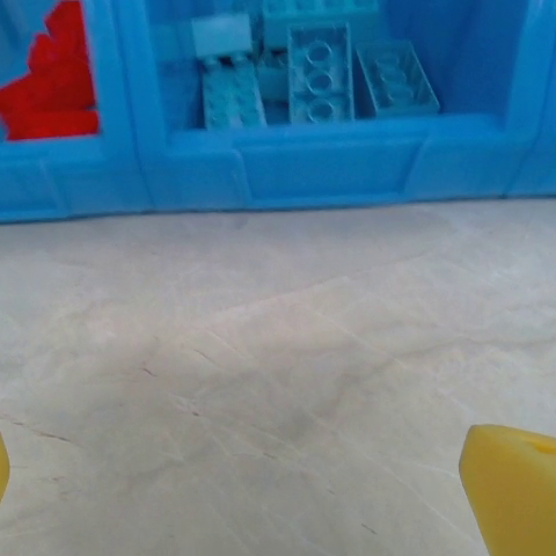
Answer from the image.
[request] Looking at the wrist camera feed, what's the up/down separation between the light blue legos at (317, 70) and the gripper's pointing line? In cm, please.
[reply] up: 6.7 centimetres
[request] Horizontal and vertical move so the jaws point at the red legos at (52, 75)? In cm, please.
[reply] left: 11.3 centimetres; up: 6.3 centimetres
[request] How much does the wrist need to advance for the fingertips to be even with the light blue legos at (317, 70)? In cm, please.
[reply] 18.9 centimetres
